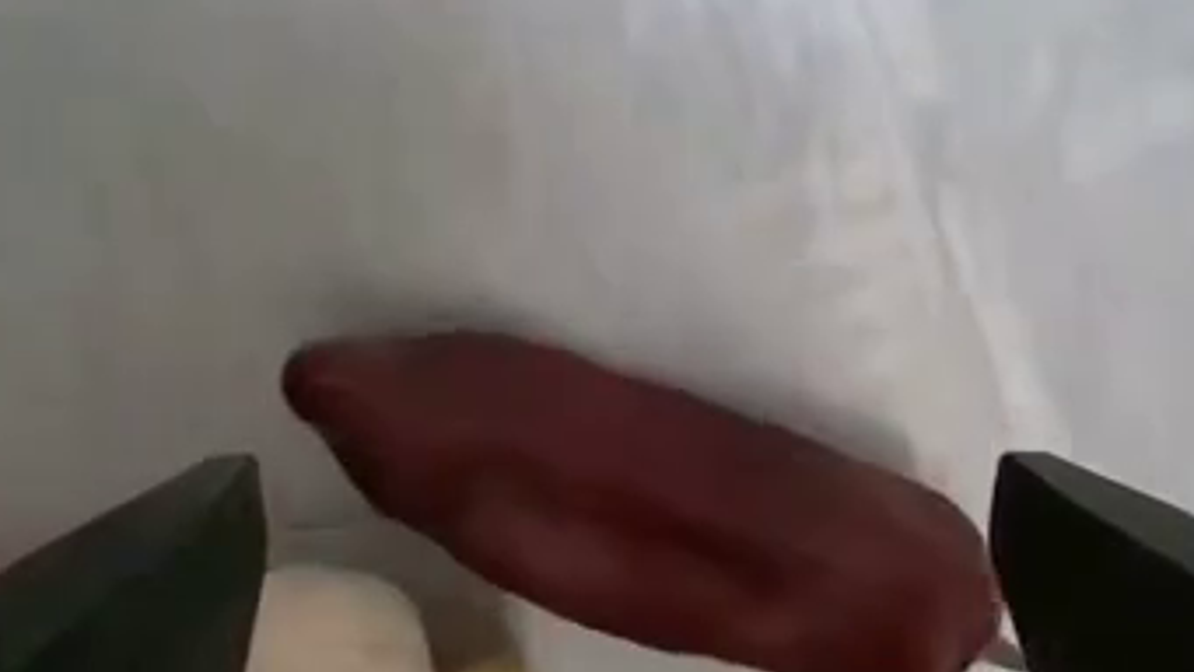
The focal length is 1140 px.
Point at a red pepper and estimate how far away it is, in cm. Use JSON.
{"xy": [646, 512], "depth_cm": 17.9}
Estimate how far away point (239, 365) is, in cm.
20.3
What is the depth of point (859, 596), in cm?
17.6
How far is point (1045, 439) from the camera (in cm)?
20.9
